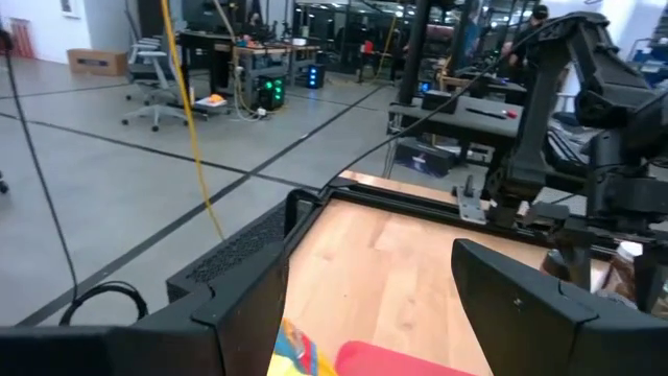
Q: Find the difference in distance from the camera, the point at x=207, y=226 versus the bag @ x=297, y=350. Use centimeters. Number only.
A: 191.0
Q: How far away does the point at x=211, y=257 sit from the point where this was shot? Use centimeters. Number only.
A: 96.3
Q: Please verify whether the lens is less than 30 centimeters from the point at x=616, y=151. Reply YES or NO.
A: NO
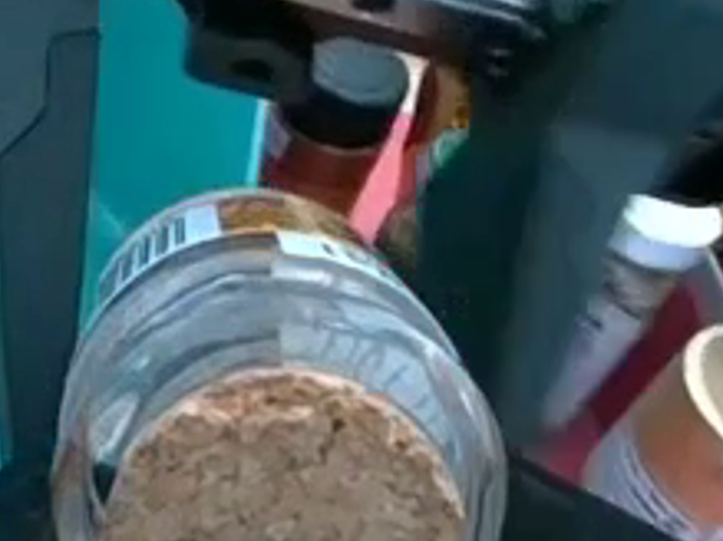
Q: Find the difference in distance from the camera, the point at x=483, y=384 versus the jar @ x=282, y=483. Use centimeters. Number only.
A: 6.7
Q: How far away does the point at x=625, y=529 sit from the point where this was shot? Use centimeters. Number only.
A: 8.8
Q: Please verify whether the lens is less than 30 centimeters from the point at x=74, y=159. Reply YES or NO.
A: YES
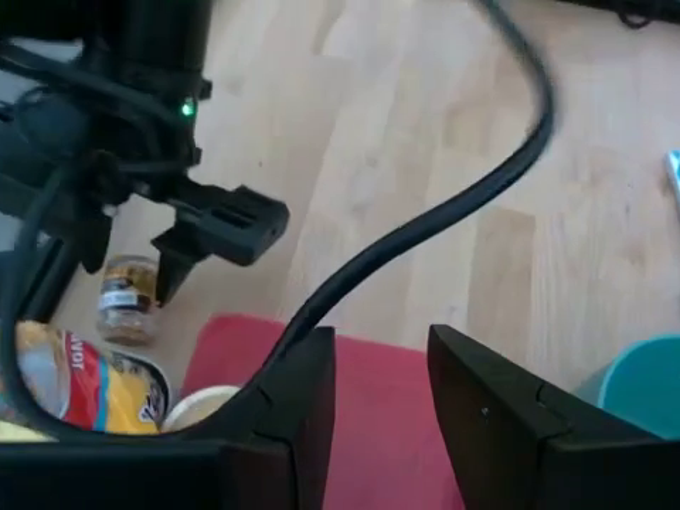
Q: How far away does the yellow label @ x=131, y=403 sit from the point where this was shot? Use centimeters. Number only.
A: 19.5
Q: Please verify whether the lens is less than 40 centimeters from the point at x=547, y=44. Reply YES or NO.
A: NO
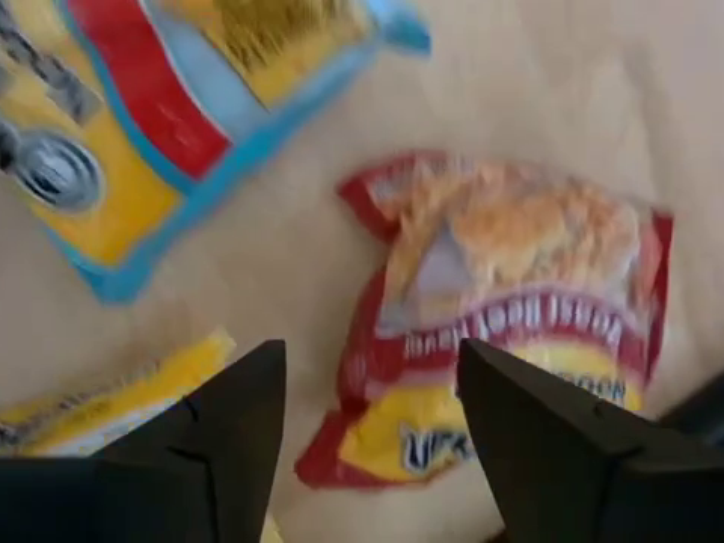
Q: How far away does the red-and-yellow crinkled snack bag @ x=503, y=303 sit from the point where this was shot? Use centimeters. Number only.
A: 15.3
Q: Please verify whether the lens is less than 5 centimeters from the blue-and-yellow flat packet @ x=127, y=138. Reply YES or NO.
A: NO
